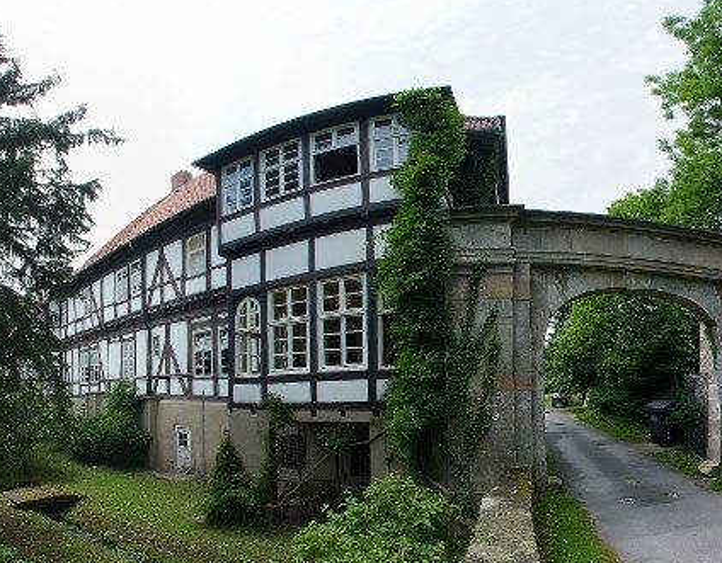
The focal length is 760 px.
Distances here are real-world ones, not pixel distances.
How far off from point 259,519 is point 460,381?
260 inches

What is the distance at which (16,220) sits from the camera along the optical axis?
553 inches

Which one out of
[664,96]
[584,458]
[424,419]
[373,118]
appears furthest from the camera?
[664,96]

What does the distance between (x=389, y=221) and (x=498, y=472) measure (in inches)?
220

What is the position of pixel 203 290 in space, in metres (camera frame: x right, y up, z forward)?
(-4.68, -0.28, 23.74)

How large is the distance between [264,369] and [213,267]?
527cm

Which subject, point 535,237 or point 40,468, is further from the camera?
point 40,468

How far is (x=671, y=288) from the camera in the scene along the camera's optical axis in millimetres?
15518

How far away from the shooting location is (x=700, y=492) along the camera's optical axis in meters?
14.2

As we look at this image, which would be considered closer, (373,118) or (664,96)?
(373,118)

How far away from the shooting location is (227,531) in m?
17.0

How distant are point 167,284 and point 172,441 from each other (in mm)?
5191

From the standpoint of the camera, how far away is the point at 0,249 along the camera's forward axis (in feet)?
47.6

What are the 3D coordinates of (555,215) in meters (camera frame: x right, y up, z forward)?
(3.75, 1.27, 14.33)

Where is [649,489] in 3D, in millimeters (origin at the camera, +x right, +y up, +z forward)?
(5930, -4276, 14928)

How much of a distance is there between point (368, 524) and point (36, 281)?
8799 millimetres

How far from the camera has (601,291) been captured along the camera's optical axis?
15.0 metres

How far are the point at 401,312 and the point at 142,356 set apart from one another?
16.7 metres

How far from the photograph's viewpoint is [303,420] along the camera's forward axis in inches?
690

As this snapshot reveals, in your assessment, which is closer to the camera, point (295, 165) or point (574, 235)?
point (574, 235)

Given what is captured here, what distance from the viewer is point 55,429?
25.1m

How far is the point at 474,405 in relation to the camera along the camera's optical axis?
13934mm

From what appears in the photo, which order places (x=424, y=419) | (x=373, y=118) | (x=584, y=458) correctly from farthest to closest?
(x=584, y=458)
(x=373, y=118)
(x=424, y=419)
